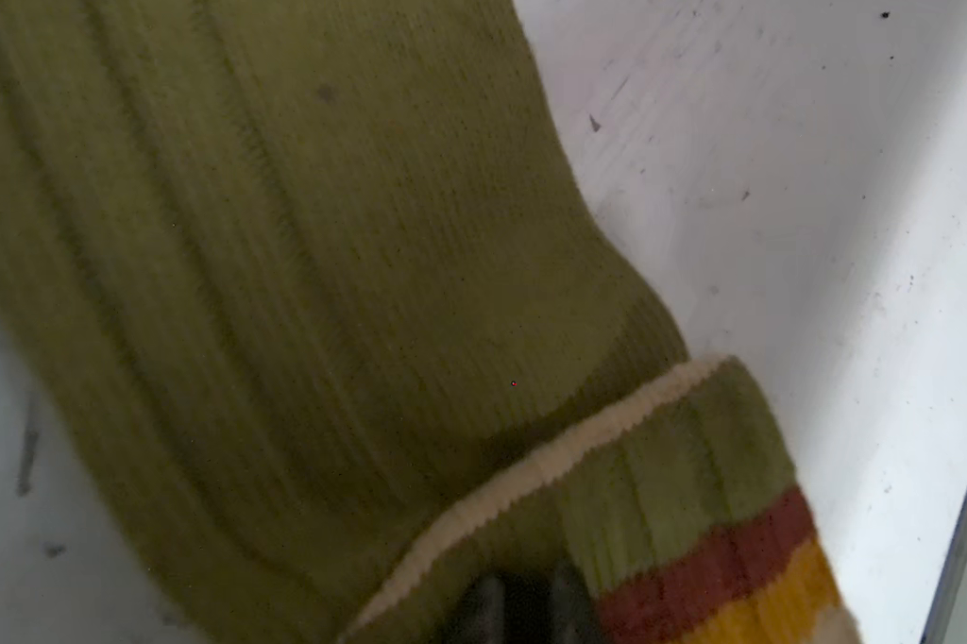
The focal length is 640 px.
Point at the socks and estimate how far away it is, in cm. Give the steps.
Pixel: (225, 151)
Edges: (32, 370), (554, 129)
Apparent size = √((554 - 32)² + (370 - 129)²) = 575 px
Actual size ≈ 8.2 cm
Distance from the camera = focal length × actual size / apparent size = 640 × 8.2 / 575 = 9.1 cm
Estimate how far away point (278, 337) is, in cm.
8.9
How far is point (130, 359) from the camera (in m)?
0.081
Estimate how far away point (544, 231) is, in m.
0.113
